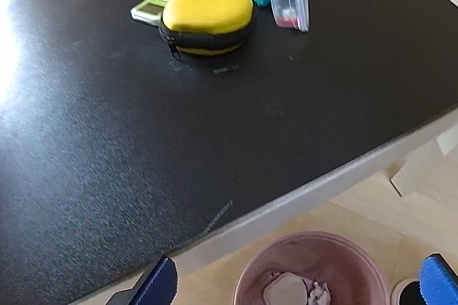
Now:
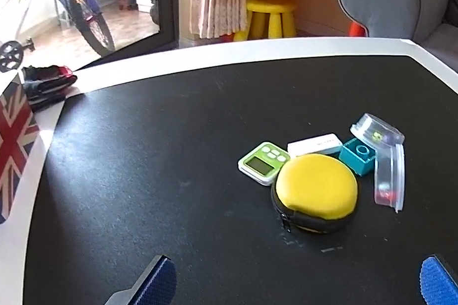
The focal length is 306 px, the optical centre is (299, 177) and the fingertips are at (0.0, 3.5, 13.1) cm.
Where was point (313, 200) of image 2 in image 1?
[200, 16]
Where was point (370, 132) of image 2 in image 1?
out of view
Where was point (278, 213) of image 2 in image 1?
[166, 42]
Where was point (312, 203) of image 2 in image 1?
[198, 19]
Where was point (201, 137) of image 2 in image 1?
[99, 3]
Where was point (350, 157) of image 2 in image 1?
out of view
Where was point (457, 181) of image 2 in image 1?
[377, 15]
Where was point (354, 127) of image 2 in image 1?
out of view
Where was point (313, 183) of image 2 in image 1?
[201, 3]
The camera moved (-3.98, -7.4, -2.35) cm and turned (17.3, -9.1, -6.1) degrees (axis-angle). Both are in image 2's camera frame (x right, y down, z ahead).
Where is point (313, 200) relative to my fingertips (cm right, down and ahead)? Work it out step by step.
Same point in image 1: (200, 16)
Lens distortion: too large to triangulate
Depth by eye ≈ 24.3 cm
Right of the camera = (x - centre x) × depth / focal length = (313 - 299) × 24.3 / 306 = 1.1 cm
Down from the camera = (y - centre y) × depth / focal length = (200 - 177) × 24.3 / 306 = 1.8 cm
Offset = (right, down, depth) - fingertips = (1.1, 1.8, 24.3) - (0.0, 3.5, 13.1) = (1.1, -1.7, 11.2) cm
If I closed now, would that point be between the fingertips? no
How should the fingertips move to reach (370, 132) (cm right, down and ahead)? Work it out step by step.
Same point in image 1: out of view, so can't triangulate
Depth by eye ≈ 30.4 cm
Right of the camera ≈ 7.3 cm
Down from the camera ≈ -4.5 cm
Offset = (right, down, depth) - fingertips = (7.3, -4.5, 30.4) - (0.0, 3.5, 13.1) = (7.3, -8.0, 17.3) cm
If I closed now, would that point be between the fingertips? no
